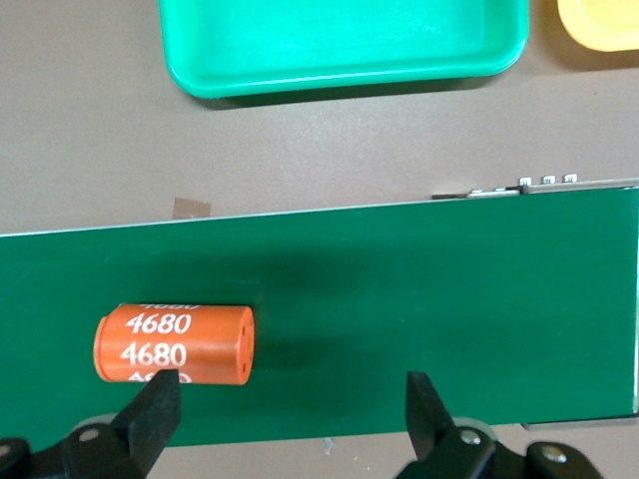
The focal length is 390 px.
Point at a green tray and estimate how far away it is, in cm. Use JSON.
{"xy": [339, 60], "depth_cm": 28.8}
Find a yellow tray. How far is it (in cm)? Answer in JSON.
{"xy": [604, 24], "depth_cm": 28.4}
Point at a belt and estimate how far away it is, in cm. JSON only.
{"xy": [399, 300], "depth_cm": 24.0}
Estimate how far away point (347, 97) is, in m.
0.293
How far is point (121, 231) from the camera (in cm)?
23.5
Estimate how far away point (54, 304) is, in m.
0.241
